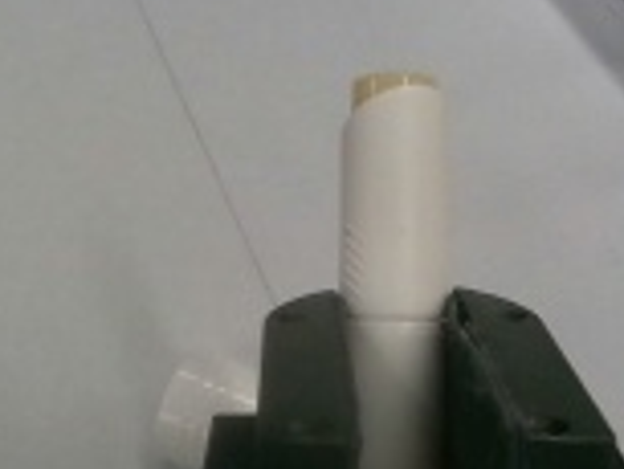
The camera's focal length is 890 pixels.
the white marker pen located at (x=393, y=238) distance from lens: 97mm
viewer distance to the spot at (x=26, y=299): 223mm
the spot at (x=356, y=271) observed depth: 100mm
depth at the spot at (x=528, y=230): 237mm
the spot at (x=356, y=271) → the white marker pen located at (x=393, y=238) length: 6mm
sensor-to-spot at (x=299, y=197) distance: 241mm
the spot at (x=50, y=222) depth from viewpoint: 236mm
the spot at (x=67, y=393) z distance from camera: 209mm
